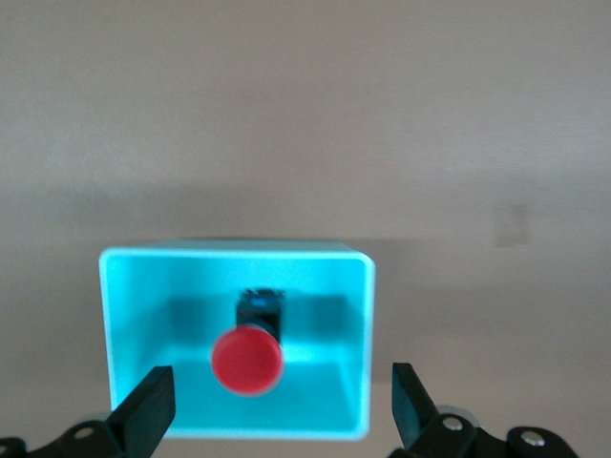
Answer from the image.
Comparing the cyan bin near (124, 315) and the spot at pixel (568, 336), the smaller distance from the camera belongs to the cyan bin near (124, 315).
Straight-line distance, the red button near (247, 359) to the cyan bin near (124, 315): 78 millimetres.
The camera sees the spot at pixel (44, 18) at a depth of 242 millimetres.
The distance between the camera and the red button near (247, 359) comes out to 191 millimetres.
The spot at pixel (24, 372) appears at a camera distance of 277 millimetres.
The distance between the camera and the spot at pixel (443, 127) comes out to 250 millimetres.
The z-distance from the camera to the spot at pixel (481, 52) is 243 millimetres.
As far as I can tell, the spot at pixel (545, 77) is 245 millimetres from the camera.
